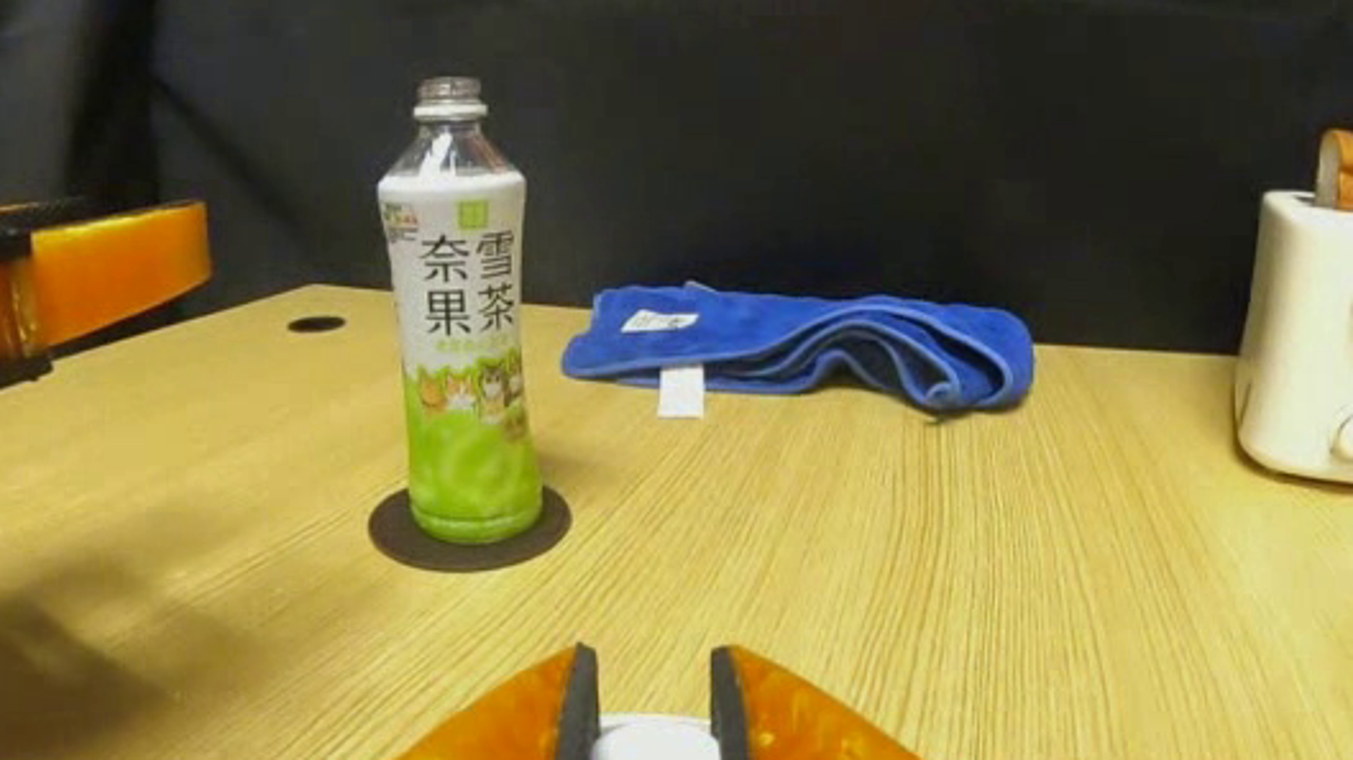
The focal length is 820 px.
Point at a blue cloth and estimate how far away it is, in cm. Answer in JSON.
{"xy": [937, 354], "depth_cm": 50.5}
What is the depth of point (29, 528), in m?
0.342
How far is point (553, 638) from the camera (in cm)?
28.8
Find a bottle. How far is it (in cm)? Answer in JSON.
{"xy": [448, 195], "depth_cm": 30.2}
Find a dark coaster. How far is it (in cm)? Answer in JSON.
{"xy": [392, 528], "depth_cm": 37.6}
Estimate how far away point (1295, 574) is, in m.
0.257
